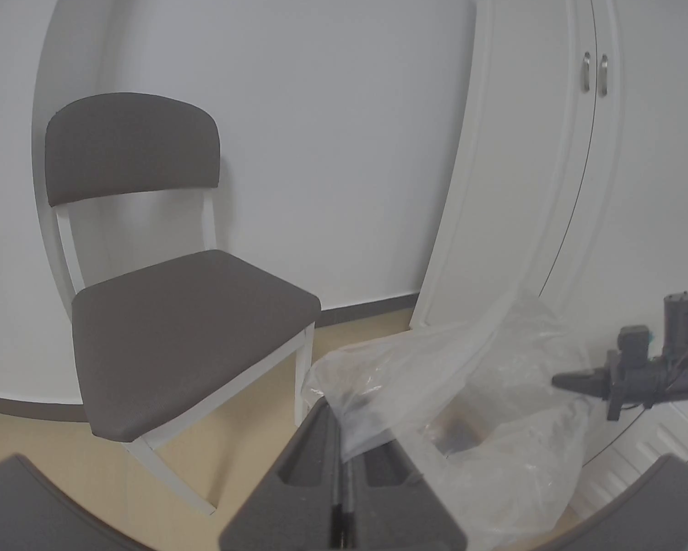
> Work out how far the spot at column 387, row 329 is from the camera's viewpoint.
around 107.4 cm
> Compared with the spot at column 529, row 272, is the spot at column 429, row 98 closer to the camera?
no
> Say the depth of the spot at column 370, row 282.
around 104.8 cm
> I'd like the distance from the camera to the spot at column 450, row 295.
around 77.4 cm
